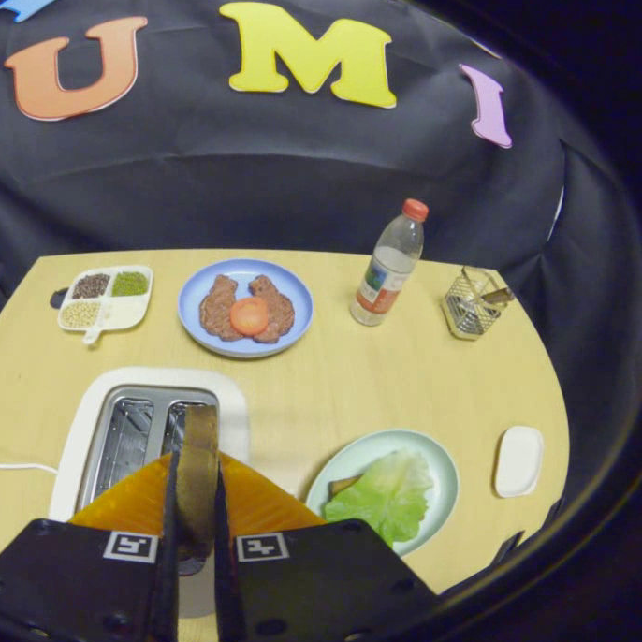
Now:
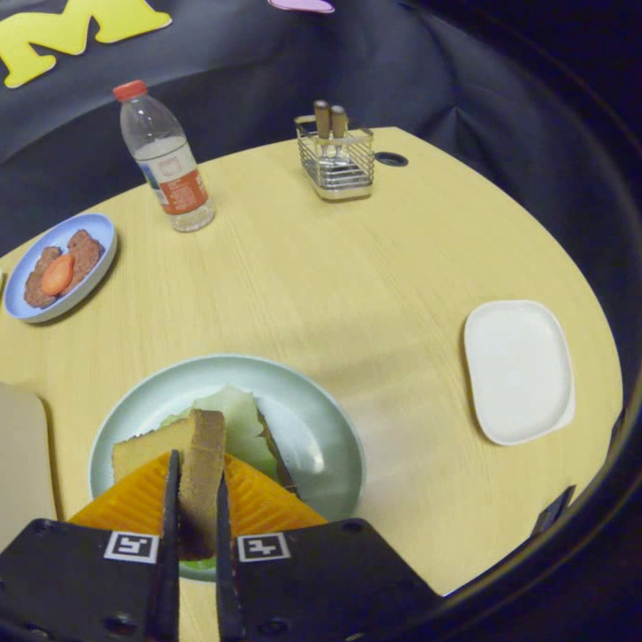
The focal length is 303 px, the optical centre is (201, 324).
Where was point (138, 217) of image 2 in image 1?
[317, 287]
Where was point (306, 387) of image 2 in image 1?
[436, 459]
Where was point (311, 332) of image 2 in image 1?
[433, 426]
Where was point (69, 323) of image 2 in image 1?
[260, 366]
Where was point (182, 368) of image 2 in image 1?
[378, 436]
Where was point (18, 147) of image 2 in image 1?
[210, 152]
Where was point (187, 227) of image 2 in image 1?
[364, 321]
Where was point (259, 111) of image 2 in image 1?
hidden
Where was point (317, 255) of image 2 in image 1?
[442, 376]
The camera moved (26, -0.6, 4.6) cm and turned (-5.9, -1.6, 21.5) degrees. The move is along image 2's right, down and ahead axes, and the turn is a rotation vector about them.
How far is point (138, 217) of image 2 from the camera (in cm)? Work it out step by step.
Same point in image 1: (317, 287)
Lens distortion: too large to triangulate
Depth by eye ≈ 43.4 cm
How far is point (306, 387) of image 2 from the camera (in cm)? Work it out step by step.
Same point in image 1: (436, 459)
Lens distortion: too large to triangulate
Depth by eye ≈ 19.5 cm
